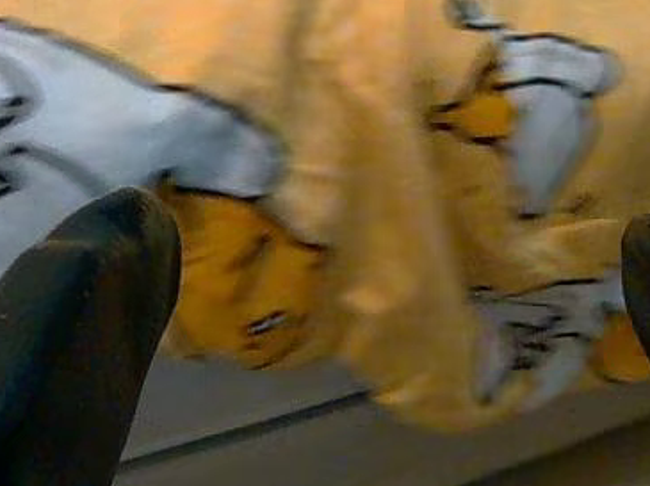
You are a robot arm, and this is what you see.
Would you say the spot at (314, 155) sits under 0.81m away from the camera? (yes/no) yes
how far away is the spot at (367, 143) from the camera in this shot Depth: 477mm.
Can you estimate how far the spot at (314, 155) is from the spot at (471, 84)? roughly 116mm
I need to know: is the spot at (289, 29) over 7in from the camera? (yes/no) yes
